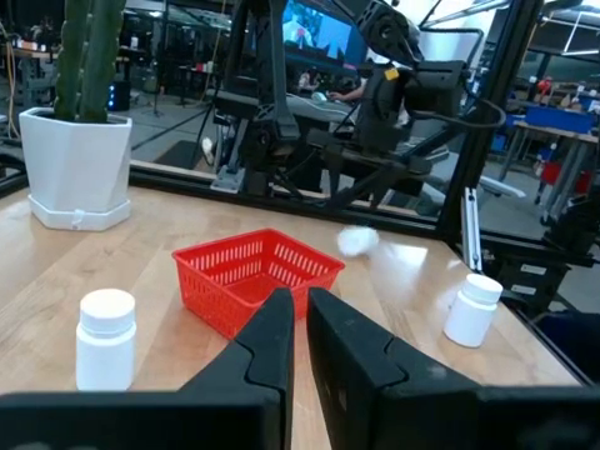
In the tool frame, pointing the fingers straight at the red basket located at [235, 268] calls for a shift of 0.039 meters to the left and 0.147 meters down.
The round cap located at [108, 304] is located 0.207 meters from the end effector's fingertips.
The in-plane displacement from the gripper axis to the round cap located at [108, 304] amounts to 0.115 meters to the left and 0.088 meters down.
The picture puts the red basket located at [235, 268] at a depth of 0.468 meters.
